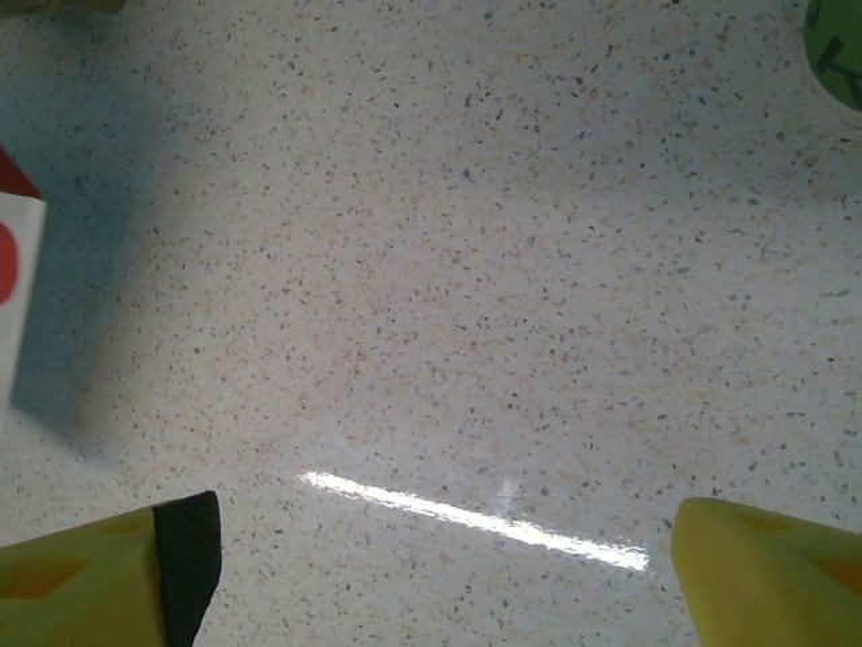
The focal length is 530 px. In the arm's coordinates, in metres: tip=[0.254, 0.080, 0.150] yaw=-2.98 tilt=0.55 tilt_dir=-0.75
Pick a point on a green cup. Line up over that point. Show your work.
Green cup: pixel (833, 20)
Going straight down, the gripper lands at: (556, 398)
Offset right in the image ~ 0.086 m
Offset up in the image ~ 0.121 m
Image right, in the arm's axes = (cos(yaw), sin(yaw)) = (cos(-2.98), sin(-2.98)) = (-0.987, -0.161)
Image up, in the arm's axes = (-sin(yaw), cos(yaw)) = (0.161, -0.987)
Move = offset right * image right + offset up * image up = 0.086 * (-0.987, -0.161) + 0.121 * (0.161, -0.987) = (-0.065, -0.133) m
New position = tip + move = (0.254, 0.080) + (-0.065, -0.133) = (0.189, -0.053) m
Length of the move = sqrt((-0.065)**2 + (-0.133)**2) = 0.148 m
Already lined up (within 0.02 m)? 0.148 >= 0.02, so no
